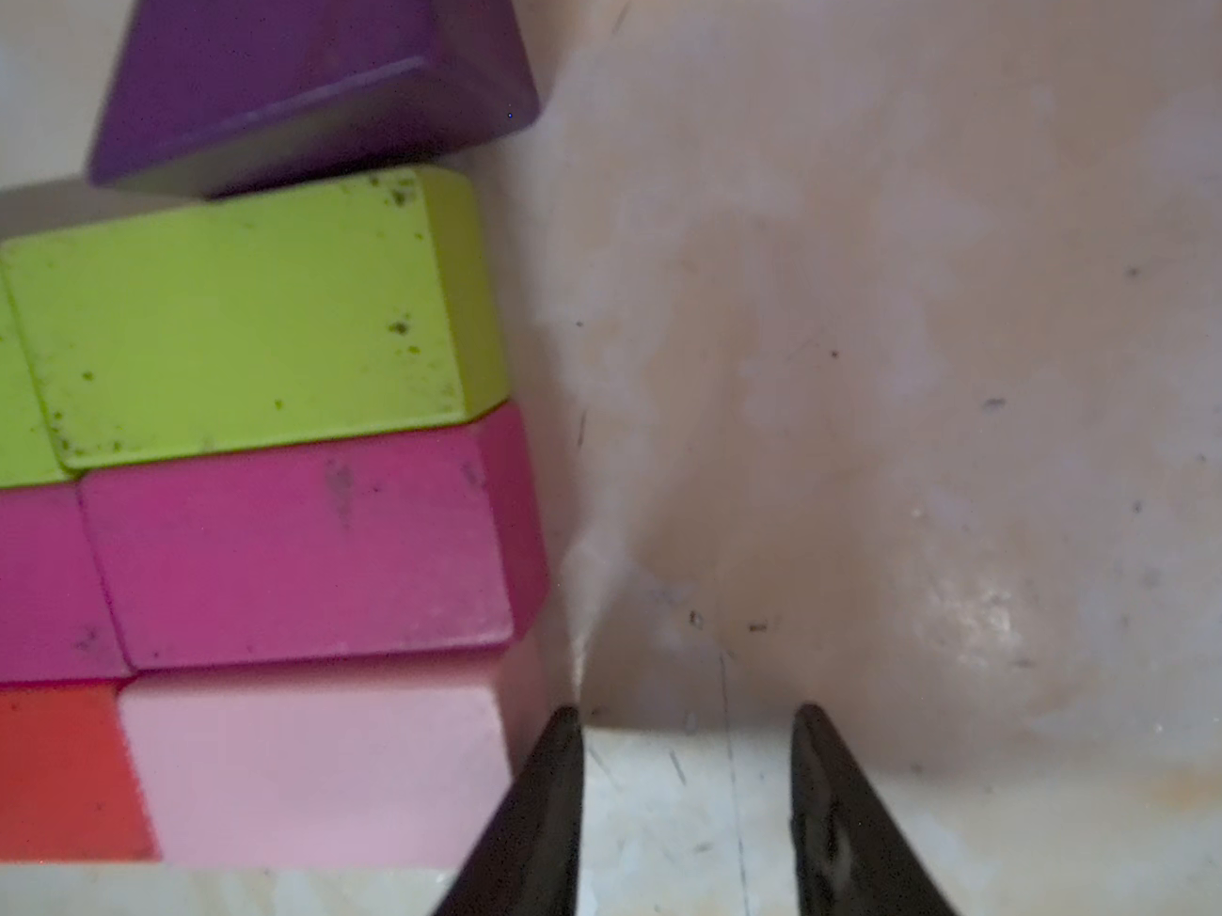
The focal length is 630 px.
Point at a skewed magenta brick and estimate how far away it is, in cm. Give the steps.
Pixel: (334, 548)
Endpoints: (109, 589), (537, 518)
Size in pixels = √((537 − 109)² + (589 − 518)²) = 434 px
Actual size ≈ 6.2 cm
Distance = focal length × actual size / size in pixels = 630 × 6.2 / 434 = 9.0 cm
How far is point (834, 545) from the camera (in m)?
0.094
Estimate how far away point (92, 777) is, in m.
0.097
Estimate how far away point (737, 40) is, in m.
0.083
